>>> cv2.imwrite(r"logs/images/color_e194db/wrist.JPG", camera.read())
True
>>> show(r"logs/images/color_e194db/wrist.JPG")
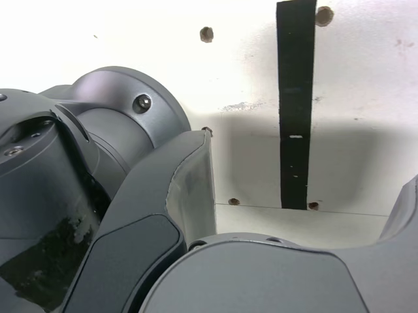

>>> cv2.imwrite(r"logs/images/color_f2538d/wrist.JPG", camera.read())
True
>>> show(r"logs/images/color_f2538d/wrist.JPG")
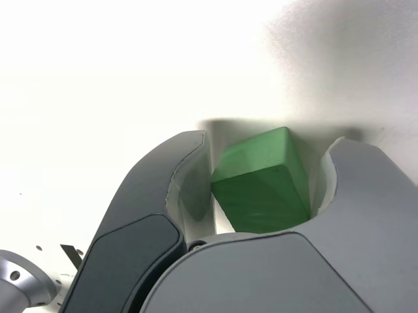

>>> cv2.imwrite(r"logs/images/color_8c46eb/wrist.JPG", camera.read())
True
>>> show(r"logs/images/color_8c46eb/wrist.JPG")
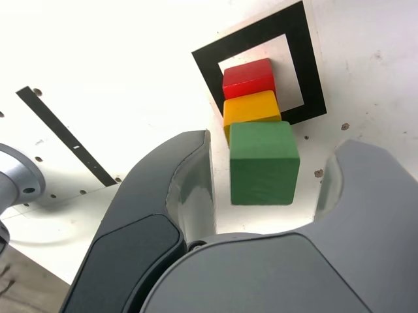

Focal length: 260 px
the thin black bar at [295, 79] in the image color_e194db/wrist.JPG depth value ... 153 mm
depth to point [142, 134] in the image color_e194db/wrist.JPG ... 172 mm
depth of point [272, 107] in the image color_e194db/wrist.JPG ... 166 mm
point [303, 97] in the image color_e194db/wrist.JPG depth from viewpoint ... 157 mm
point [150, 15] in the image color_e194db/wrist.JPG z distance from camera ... 153 mm
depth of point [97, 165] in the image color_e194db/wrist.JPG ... 131 mm
